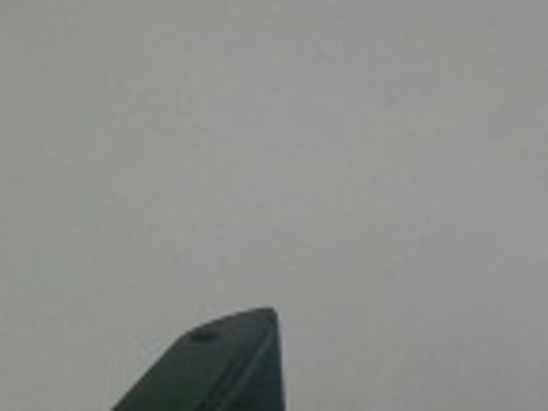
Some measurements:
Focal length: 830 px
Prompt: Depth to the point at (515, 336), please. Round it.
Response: 16 centimetres

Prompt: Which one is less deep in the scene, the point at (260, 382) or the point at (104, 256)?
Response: the point at (260, 382)

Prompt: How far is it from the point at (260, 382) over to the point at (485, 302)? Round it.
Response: 9 centimetres

